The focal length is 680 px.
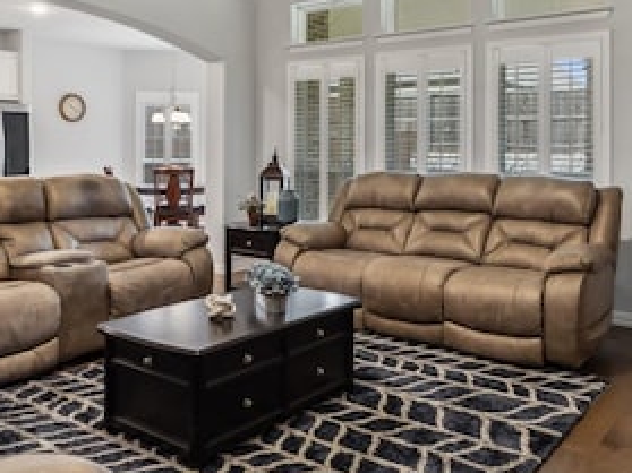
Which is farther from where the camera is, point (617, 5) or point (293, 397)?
point (617, 5)

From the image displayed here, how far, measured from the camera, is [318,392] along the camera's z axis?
3.30 meters

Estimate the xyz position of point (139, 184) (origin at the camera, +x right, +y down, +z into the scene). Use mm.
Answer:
(-2643, -816, 10256)

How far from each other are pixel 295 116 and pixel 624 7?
2.94m

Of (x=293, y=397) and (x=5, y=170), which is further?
(x=5, y=170)

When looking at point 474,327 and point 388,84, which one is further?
point 388,84

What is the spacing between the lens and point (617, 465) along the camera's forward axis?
2.75 m

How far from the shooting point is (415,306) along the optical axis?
418 cm

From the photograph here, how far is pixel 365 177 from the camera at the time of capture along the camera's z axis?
5.29 m

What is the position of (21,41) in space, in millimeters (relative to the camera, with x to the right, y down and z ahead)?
(-3682, -2456, 8356)

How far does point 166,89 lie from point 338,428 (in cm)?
802

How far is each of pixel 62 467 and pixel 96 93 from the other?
30.2 feet

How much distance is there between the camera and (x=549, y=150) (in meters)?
4.91

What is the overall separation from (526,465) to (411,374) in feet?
3.46

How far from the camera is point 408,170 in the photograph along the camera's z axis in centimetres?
562

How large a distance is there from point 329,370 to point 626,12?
10.4 feet

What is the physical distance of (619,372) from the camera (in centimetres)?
379

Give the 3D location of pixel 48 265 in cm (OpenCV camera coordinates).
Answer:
(-149, 15, 388)

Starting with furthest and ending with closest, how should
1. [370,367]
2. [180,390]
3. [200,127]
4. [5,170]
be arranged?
1. [200,127]
2. [5,170]
3. [370,367]
4. [180,390]

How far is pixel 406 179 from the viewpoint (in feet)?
16.7

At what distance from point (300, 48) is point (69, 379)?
3647 mm

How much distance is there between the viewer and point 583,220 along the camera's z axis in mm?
4267

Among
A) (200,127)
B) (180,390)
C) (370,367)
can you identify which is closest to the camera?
(180,390)
